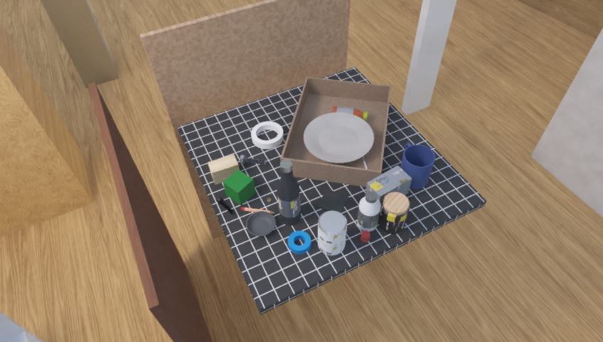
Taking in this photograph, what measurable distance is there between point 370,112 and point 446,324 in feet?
3.37

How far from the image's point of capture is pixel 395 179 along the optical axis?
121.1 cm

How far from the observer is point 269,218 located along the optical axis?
1.21m

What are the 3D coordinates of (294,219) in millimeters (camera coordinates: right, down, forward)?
(-19, 134, 1187)

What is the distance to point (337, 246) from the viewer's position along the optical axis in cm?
110.5

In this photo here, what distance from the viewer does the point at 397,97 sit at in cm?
284.5

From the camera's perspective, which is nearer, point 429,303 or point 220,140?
point 220,140

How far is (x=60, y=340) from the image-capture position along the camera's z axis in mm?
1866

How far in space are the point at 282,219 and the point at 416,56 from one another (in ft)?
5.27

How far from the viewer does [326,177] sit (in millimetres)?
1293

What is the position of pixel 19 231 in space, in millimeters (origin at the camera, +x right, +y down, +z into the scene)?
(-1486, 317, 2245)

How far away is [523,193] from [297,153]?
60.53 inches

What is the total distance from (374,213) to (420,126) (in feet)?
5.52

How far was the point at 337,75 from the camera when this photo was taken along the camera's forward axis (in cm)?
164.4

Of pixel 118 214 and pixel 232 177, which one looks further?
pixel 118 214

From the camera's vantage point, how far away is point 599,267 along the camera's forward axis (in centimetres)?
201.3
